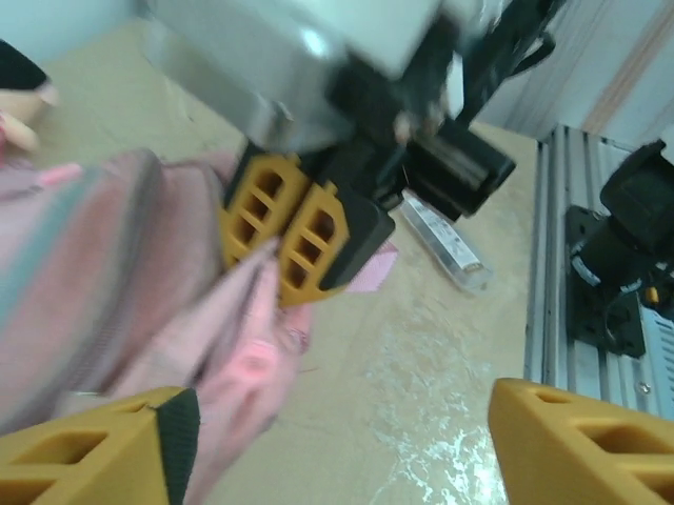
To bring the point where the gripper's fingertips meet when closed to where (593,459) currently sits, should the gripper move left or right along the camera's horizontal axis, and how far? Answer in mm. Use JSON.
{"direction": "right", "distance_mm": 35}

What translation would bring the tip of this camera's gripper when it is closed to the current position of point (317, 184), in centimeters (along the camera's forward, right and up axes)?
(4.2, -0.7, 5.7)

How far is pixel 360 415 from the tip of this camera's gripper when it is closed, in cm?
24.8

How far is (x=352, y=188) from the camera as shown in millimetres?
133

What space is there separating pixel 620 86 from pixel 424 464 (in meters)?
0.603

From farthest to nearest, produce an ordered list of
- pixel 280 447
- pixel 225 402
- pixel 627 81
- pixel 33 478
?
1. pixel 627 81
2. pixel 280 447
3. pixel 225 402
4. pixel 33 478

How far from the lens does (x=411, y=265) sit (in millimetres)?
429

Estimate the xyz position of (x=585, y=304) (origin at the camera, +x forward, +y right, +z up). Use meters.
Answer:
(0.412, 0.253, -0.052)

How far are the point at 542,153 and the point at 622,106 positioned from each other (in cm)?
13.9

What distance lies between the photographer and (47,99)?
0.471 m

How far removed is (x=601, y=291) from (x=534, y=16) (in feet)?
1.160

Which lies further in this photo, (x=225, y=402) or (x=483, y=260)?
(x=483, y=260)

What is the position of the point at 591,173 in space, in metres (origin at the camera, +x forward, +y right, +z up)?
(0.583, 0.368, 0.113)

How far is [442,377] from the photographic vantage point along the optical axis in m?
0.353

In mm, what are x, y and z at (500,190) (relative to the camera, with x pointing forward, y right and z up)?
(532, 216, 80)

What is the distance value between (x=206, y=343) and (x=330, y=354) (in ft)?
0.751

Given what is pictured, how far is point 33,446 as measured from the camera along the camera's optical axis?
0.067 meters

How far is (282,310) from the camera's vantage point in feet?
0.496

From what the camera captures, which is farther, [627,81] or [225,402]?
[627,81]

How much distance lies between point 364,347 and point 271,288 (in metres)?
0.233

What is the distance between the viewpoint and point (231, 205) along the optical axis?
0.495ft

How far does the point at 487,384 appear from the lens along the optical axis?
1.159ft

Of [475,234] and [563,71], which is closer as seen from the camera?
[475,234]

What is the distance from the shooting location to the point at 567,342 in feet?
1.287

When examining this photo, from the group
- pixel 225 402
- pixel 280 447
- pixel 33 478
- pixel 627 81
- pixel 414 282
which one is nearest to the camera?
pixel 33 478

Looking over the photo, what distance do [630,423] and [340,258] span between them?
8.9 cm

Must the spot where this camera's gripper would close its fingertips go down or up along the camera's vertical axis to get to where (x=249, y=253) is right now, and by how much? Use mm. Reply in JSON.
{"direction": "up", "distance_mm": 34}
